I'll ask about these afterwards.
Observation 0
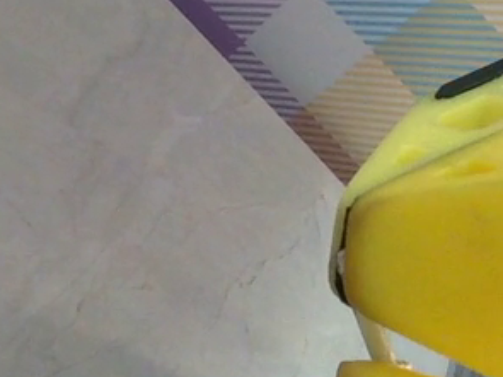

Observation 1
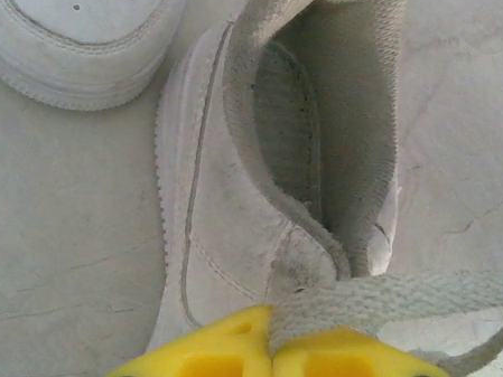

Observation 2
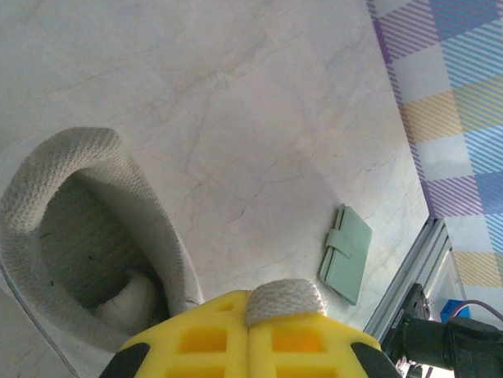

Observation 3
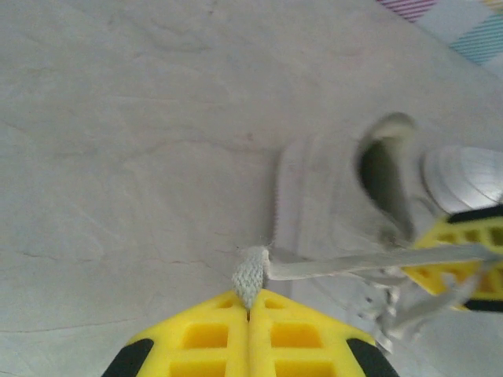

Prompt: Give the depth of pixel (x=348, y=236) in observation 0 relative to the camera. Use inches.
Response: It's roughly 3.4 inches from the lens.

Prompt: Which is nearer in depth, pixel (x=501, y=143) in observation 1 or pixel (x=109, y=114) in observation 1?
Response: Pixel (x=109, y=114) in observation 1 is closer to the camera.

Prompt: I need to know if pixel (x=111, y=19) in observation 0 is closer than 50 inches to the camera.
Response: Yes.

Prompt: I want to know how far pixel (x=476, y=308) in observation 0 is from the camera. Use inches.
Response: Around 3.2 inches.

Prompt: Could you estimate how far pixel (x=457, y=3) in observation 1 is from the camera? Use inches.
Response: 12.4 inches, roughly.

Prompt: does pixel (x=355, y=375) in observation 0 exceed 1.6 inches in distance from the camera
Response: Yes.

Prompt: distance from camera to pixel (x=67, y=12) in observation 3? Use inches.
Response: It's roughly 11.4 inches from the lens.

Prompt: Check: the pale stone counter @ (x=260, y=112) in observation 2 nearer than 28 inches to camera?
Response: Yes.

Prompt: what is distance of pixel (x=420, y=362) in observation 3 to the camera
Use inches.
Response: Its depth is about 13.8 inches.

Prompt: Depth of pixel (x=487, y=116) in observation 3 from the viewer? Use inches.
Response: It's 21.8 inches away.

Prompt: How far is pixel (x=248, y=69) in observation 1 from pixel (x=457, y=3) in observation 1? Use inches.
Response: approx 10.3 inches

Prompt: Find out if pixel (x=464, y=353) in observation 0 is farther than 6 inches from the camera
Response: No.

